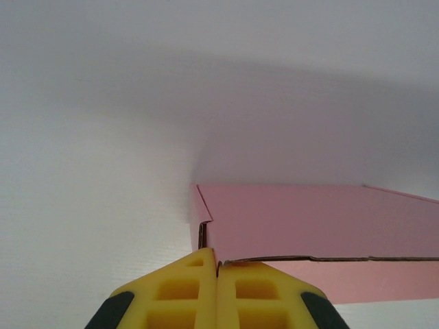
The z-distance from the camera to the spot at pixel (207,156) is 217mm.
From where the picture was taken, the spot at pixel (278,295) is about 65mm away.
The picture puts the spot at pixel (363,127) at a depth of 227mm.
